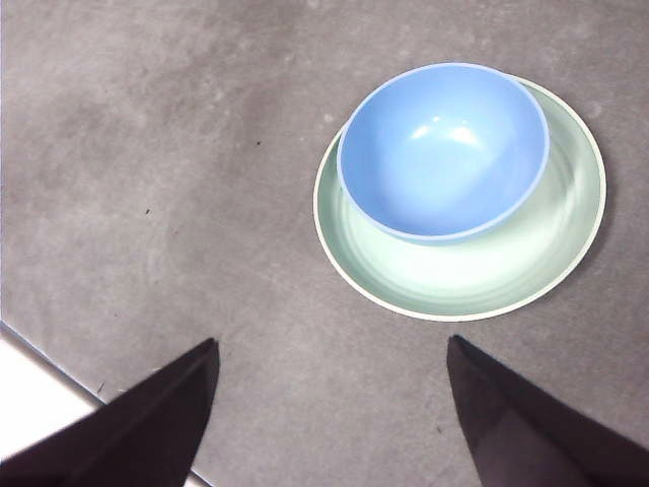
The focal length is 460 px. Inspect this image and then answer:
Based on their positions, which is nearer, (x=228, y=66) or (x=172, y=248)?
(x=172, y=248)

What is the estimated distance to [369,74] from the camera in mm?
418

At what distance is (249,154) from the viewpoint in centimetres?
41.6

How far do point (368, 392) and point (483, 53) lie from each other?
297 millimetres

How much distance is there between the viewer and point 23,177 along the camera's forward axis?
48.5 centimetres

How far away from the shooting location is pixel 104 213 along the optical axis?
1.426ft

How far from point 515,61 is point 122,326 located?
0.395 m

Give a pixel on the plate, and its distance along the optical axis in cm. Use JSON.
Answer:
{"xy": [486, 268], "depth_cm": 31.8}

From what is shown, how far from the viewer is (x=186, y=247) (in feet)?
1.297

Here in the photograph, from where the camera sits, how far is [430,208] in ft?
1.145

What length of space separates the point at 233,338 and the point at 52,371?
165 millimetres

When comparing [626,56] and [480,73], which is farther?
[626,56]

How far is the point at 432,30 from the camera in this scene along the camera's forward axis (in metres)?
0.418

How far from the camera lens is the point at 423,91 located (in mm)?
354

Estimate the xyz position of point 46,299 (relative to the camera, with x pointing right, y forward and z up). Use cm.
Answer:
(-25.8, 41.4, -5.2)

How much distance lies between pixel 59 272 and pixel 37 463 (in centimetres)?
40.9

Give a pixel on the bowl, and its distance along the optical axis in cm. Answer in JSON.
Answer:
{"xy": [442, 152], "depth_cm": 36.4}

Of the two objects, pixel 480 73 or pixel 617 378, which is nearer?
pixel 617 378

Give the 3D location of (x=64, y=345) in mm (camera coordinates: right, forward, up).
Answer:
(-227, 390, -88)
